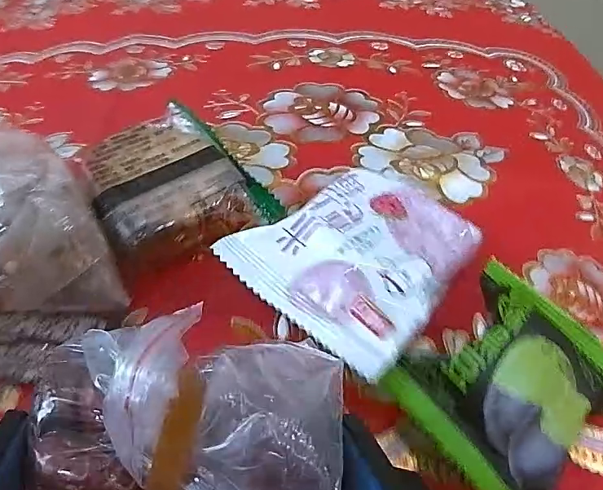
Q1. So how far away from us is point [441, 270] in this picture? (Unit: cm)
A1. Somewhere near 14.8 cm.

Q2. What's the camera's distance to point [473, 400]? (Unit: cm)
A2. Somewhere near 11.9 cm.

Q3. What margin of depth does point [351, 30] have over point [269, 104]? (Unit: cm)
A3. Roughly 7.1 cm farther from the camera.

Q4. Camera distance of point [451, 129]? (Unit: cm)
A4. 23.8 cm or so.

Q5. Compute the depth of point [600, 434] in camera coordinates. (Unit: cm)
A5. Looks like 13.4 cm.

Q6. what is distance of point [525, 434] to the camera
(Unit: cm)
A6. Point [525, 434] sits about 11.2 cm away.

